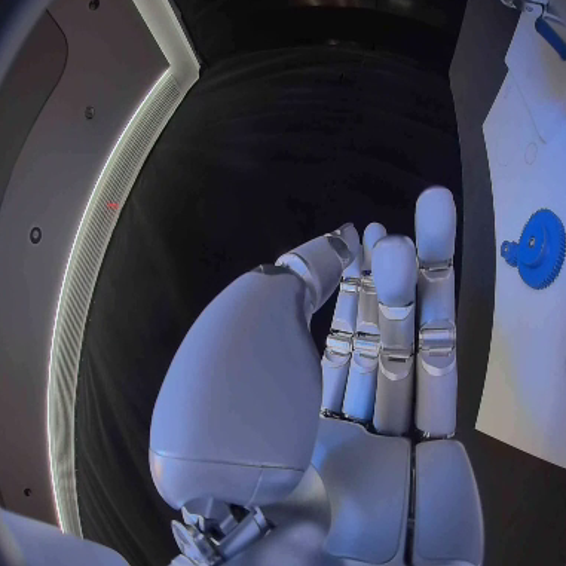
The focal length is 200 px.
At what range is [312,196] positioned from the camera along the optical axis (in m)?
0.63

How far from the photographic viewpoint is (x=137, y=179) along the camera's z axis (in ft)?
3.81

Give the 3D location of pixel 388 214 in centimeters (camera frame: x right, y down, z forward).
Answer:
(30.1, -16.3, 52.6)

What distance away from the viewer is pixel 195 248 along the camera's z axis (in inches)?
29.64

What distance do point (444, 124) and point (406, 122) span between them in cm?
15.4

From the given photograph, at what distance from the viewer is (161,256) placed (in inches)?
32.53

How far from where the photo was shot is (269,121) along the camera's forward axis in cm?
79.3

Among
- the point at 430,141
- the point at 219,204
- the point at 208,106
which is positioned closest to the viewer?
the point at 430,141

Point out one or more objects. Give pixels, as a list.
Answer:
- gear (538, 250)

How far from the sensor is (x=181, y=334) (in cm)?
68.1

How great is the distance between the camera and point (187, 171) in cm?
91.6

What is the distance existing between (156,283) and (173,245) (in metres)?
0.15

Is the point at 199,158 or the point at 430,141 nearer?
the point at 430,141

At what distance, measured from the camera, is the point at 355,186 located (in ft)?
1.91

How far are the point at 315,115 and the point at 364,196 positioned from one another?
14.99 inches

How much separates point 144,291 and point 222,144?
2.118 ft

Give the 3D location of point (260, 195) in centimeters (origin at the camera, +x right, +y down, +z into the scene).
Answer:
(-8.1, -24.9, 70.1)

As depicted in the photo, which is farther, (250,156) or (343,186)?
(250,156)
